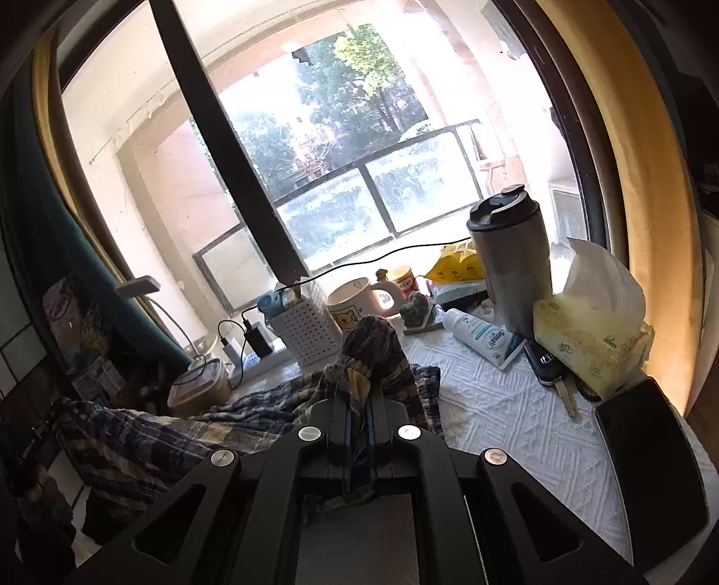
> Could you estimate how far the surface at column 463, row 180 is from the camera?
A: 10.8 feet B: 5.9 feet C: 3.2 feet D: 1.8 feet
B
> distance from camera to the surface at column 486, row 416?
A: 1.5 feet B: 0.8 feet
B
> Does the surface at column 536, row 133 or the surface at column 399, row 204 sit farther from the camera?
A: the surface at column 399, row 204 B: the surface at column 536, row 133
A
